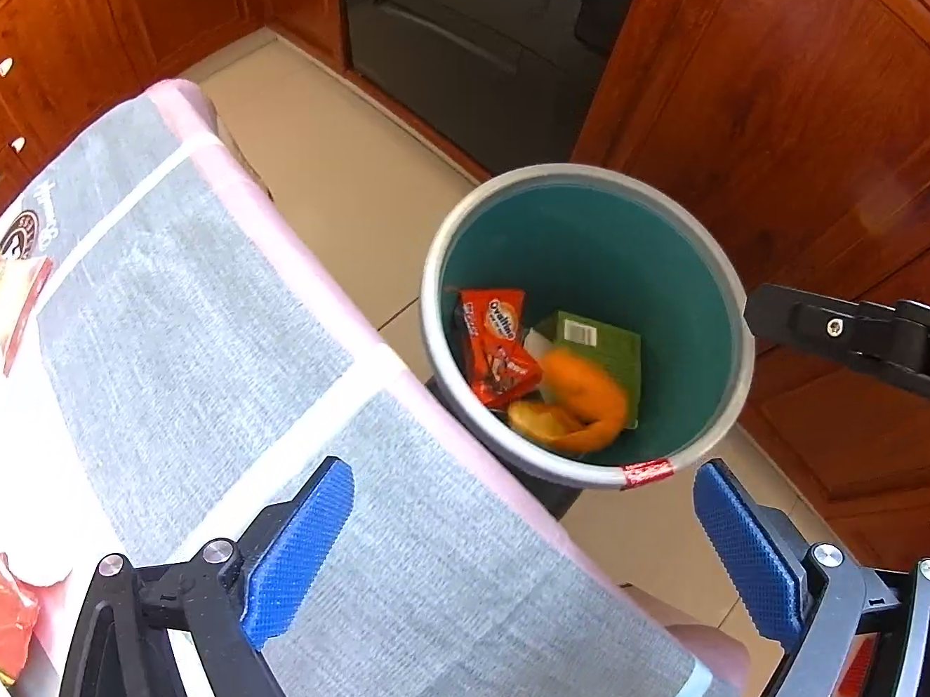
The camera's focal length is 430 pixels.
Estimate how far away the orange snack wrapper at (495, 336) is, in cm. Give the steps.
Physical size: about 9.5 cm
Opposite edges: (485, 289), (510, 403)
Size in the image = sqrt((510 - 485)^2 + (403 - 289)^2) = 117 px
Distance from the camera = focal length * physical size / size in the image = 430 * 9.5 / 117 = 34.9 cm
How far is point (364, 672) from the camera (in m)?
0.127
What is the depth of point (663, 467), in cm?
23.1
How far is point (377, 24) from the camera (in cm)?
59.1
